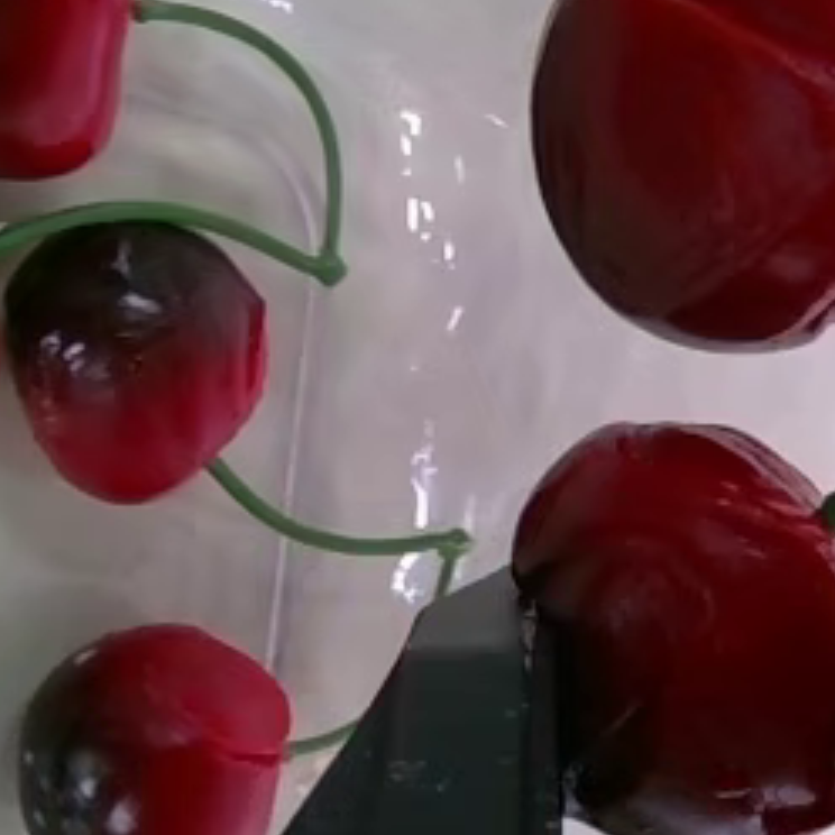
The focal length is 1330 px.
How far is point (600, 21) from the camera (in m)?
0.09
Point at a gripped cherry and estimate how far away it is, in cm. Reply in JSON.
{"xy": [156, 728], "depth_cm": 14.8}
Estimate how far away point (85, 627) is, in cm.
16.1
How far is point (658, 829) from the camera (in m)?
0.09
